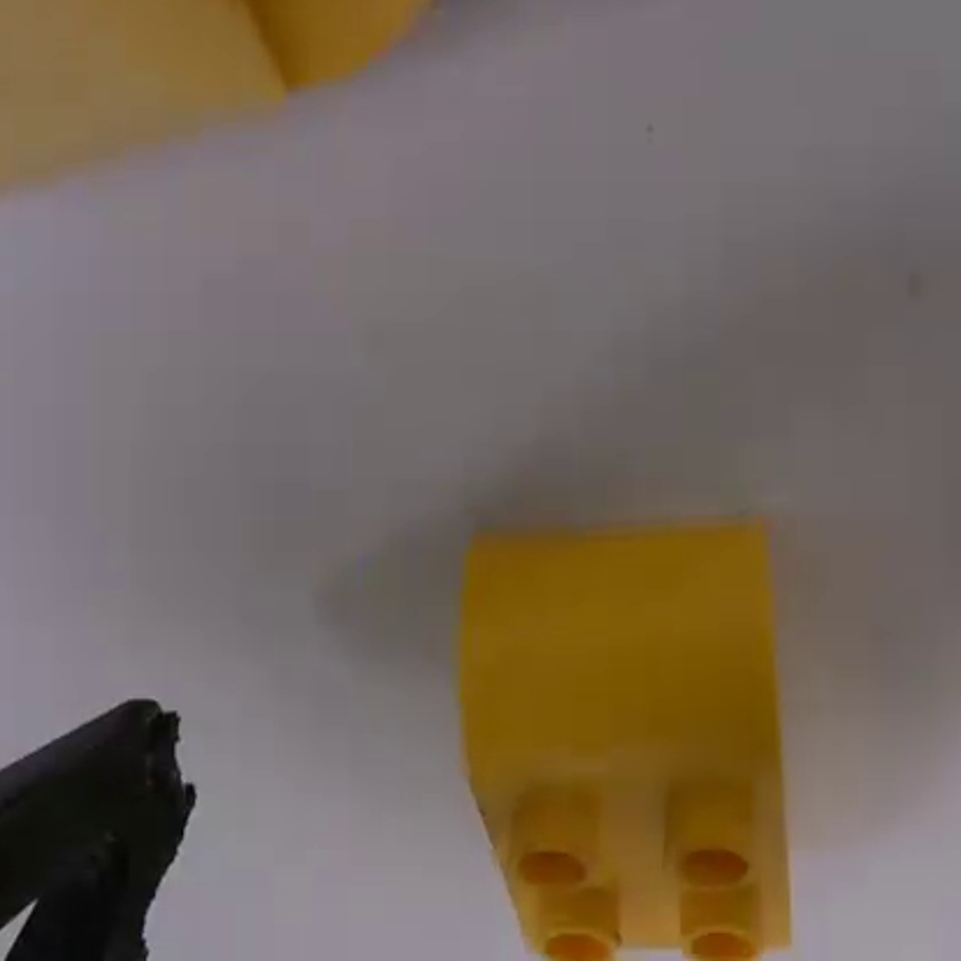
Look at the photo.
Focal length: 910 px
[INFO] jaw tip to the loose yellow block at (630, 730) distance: 0.5 inches
